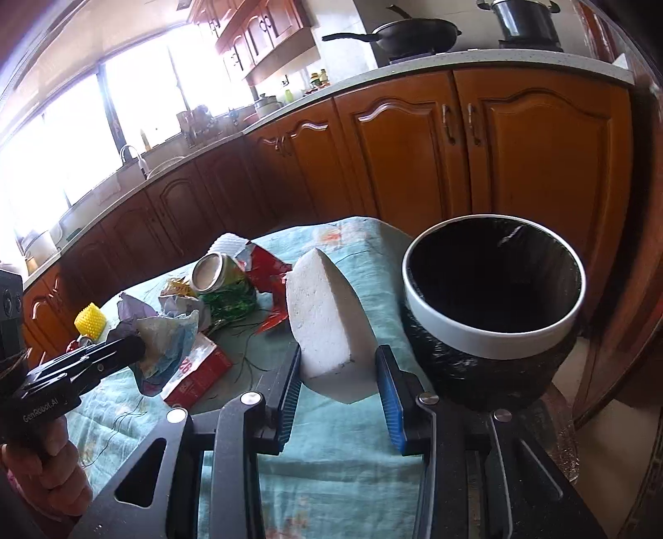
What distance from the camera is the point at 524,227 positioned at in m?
0.252

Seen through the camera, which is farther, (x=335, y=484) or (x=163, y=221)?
(x=163, y=221)

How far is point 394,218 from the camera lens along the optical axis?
910 millimetres

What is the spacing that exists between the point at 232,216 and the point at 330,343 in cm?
162.5

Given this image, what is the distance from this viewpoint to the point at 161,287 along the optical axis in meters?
0.481

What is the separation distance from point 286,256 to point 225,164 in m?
1.351

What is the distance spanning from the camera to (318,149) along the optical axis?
38.21 inches

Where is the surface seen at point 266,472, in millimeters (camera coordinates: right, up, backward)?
(-51, -137, -144)

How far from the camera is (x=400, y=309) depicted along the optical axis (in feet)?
0.850

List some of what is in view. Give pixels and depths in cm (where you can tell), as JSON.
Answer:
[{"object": "trash bin", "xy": [493, 332]}, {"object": "white foam block", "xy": [325, 324], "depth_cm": 11.9}]

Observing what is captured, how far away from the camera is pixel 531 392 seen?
170mm

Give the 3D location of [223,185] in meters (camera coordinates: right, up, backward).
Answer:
(-0.713, 0.626, -1.406)

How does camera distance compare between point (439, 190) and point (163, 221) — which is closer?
point (439, 190)

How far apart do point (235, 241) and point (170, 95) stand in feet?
6.977

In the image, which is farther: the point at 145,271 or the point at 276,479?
the point at 145,271

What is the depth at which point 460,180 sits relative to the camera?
610 millimetres

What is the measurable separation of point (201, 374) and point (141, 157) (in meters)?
1.947

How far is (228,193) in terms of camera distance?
144.9 centimetres
